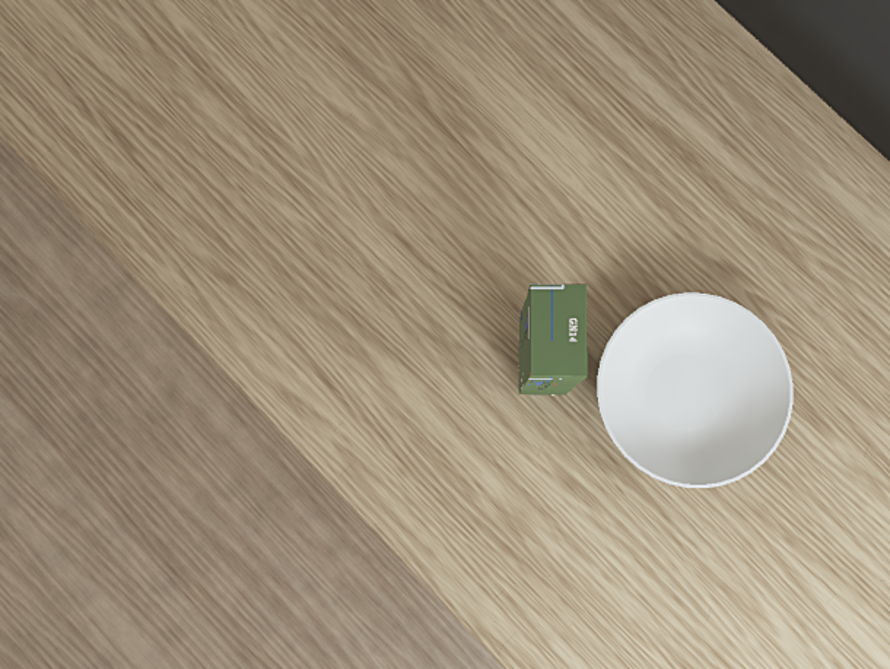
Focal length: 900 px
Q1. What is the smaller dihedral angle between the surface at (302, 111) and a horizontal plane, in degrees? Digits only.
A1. 0

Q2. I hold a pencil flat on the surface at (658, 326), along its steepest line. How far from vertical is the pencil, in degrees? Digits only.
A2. 51

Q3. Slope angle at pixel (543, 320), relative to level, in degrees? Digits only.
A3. 0

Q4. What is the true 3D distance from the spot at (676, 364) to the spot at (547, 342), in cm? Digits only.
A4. 22.4

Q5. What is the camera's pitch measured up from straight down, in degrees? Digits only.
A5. 9

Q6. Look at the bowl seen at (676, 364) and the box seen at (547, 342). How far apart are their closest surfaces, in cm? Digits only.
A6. 2.7

